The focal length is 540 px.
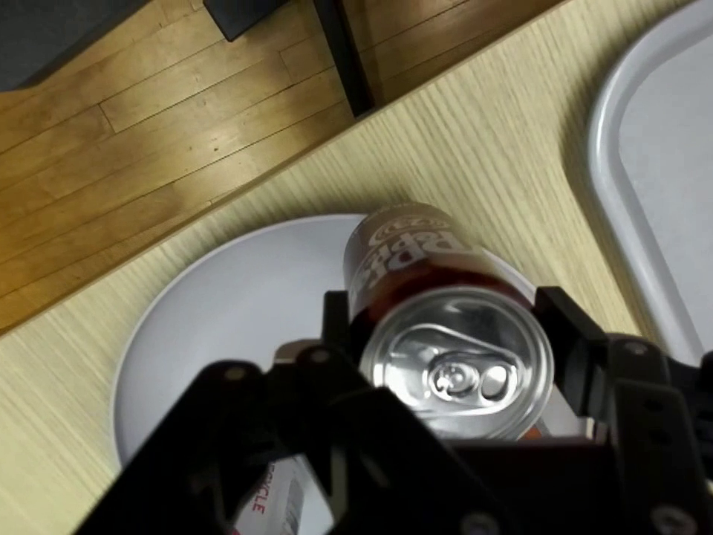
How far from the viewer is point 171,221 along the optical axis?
1.031 meters

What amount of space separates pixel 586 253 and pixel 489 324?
6.43 inches

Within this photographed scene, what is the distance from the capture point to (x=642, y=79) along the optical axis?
249 millimetres

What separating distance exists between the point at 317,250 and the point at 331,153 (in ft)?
0.157

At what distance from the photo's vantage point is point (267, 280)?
0.277 metres

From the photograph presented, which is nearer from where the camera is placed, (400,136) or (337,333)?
(337,333)

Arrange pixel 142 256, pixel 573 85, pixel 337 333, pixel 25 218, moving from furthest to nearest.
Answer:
pixel 25 218
pixel 142 256
pixel 573 85
pixel 337 333

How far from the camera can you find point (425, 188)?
27.0cm

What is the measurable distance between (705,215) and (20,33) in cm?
31.6

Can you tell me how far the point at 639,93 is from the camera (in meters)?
0.254

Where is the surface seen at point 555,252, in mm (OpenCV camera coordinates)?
(103, -8, 283)

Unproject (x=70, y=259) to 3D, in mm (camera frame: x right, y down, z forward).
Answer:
(-561, -15, 1053)

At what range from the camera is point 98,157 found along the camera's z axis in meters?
0.981

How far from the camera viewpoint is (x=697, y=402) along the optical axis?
0.121 metres

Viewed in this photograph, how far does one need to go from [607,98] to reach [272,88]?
788 millimetres

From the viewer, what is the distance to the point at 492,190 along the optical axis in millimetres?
271

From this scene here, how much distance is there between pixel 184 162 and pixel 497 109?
834 millimetres

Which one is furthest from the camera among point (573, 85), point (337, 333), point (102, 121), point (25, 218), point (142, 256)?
point (25, 218)

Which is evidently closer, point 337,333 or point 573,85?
point 337,333

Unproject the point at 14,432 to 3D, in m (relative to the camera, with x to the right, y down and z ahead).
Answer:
(-0.202, 0.097, 0.316)

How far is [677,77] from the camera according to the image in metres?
0.251

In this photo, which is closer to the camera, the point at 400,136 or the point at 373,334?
the point at 373,334

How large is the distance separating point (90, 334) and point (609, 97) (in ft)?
0.935
